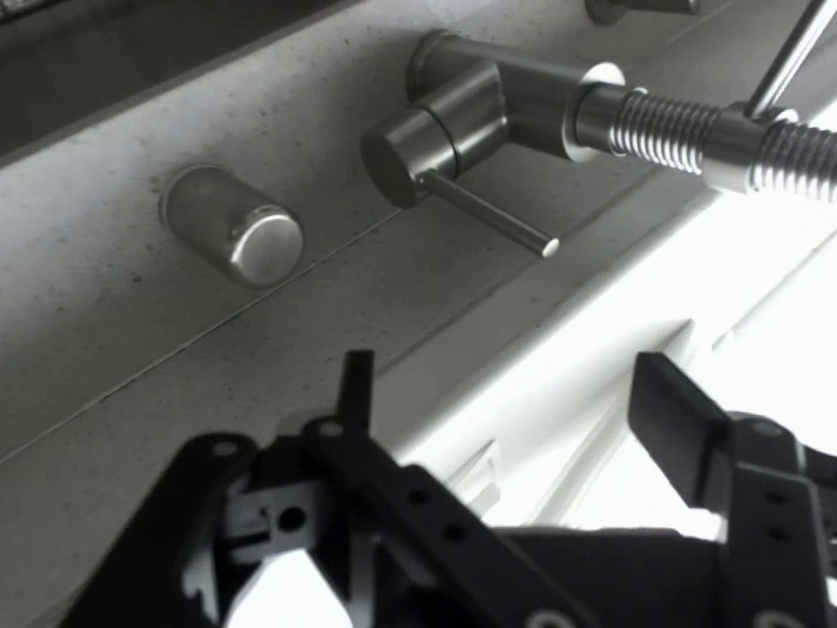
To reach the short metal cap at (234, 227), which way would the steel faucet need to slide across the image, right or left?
left
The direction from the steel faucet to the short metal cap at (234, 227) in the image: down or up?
down
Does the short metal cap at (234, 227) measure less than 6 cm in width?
yes
